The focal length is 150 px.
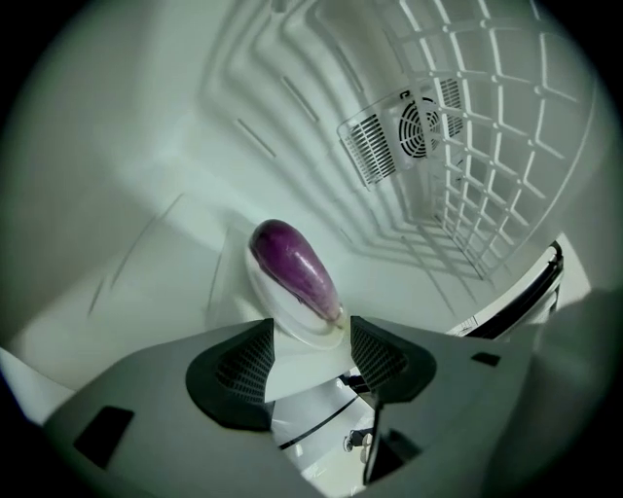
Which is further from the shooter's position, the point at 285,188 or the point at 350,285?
the point at 350,285

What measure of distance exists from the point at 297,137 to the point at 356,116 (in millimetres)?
70

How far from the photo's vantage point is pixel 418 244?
0.25 meters

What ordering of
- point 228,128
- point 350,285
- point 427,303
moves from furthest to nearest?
point 350,285 → point 427,303 → point 228,128

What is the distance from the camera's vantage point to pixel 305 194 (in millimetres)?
189

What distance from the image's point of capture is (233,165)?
0.14 meters

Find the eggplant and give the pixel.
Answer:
(291, 268)

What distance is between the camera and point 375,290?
26.2cm

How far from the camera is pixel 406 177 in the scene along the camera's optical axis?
192 millimetres

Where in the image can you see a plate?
(260, 287)

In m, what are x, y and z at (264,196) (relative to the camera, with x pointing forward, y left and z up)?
(0.177, 0.062, 0.066)

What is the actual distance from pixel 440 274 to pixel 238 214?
0.33 metres

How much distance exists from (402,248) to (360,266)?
0.09 m

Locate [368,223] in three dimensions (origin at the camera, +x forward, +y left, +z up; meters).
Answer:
(0.256, -0.102, 0.045)

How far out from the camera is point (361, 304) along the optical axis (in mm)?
265

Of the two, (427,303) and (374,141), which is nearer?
(374,141)

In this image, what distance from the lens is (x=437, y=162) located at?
0.15 metres

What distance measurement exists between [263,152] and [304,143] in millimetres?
45

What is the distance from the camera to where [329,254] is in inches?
11.71
